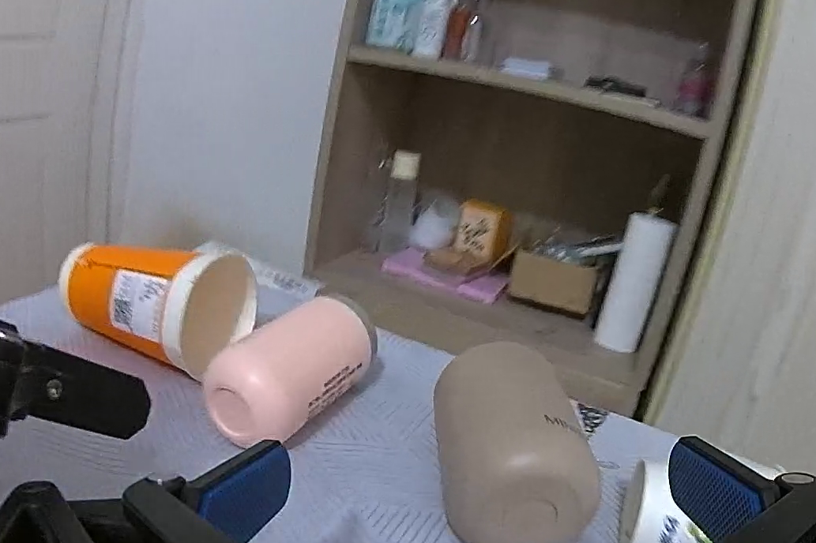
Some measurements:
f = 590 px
> I'm curious how wide the pink cup at (288, 373) is.
[1] 4.2 cm [2] 9.0 cm [3] 6.1 cm
3
> Depth estimate for the orange paper cup at (146, 310), please.
[1] 104.5 cm [2] 31.9 cm [3] 189.2 cm [4] 57.7 cm
2
> Please compare the pink cup at (288, 373) and the tan cup at (517, 460) and say which is nearer to the camera.
[1] the pink cup [2] the tan cup
2
